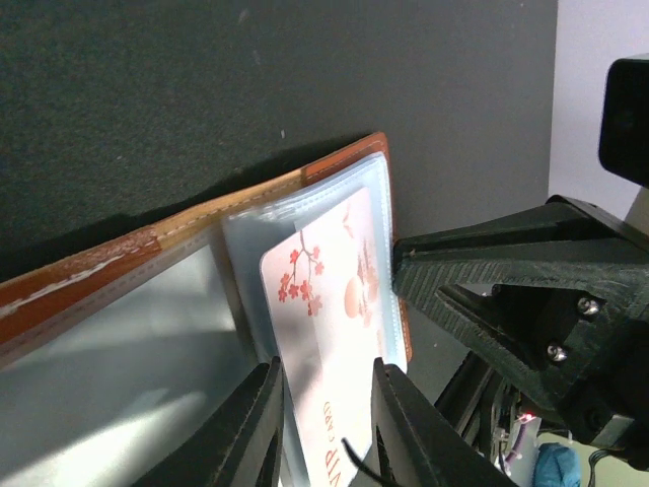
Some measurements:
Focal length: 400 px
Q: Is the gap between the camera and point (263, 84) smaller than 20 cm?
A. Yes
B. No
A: A. Yes
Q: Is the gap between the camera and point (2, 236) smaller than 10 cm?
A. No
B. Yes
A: B. Yes
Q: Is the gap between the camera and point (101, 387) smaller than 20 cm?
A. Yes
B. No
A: A. Yes
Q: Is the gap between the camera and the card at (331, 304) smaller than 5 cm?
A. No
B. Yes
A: A. No
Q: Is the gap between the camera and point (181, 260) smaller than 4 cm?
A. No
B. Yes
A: A. No
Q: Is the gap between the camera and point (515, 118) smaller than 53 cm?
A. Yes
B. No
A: A. Yes
